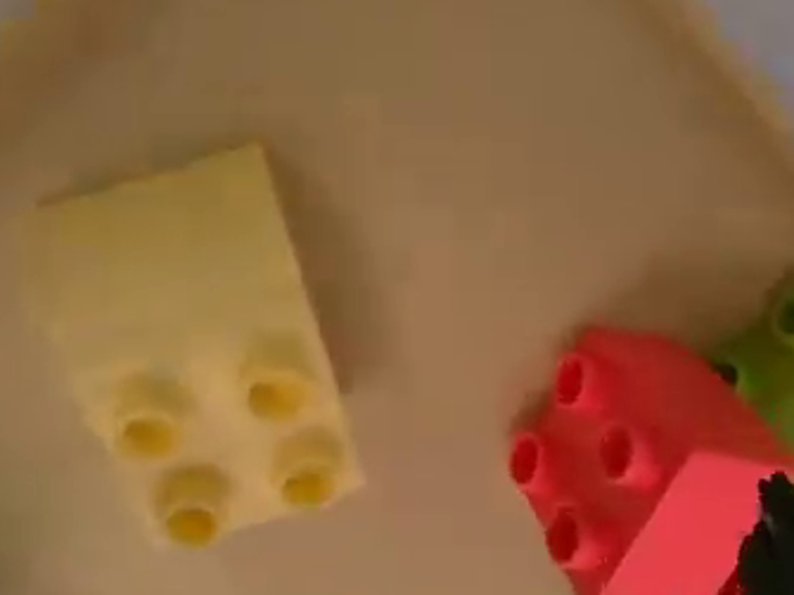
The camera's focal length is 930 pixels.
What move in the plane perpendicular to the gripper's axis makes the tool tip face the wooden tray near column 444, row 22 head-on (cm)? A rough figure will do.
Right by 2 cm and up by 4 cm
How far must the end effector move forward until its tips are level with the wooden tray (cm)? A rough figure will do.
5 cm
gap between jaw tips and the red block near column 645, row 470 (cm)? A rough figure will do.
5 cm
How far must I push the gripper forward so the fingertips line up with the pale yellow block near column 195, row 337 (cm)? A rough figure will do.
3 cm
